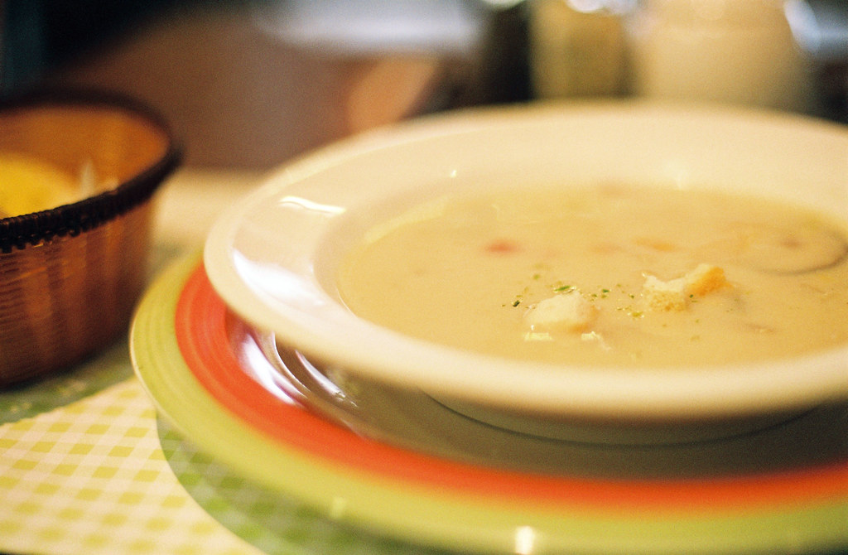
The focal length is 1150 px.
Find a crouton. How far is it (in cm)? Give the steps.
Location: (681, 287)
Edges: (643, 299), (723, 275)
Size in pixels = sqrt((723 - 643)^2 + (299 - 275)^2) = 84 px
True size: about 2.2 cm
Depth = focal length * true size / size in pixels = 1150 * 2.2 / 84 = 30.1 cm
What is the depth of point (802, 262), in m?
0.329
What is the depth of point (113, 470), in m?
0.283
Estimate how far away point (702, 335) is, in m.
0.286
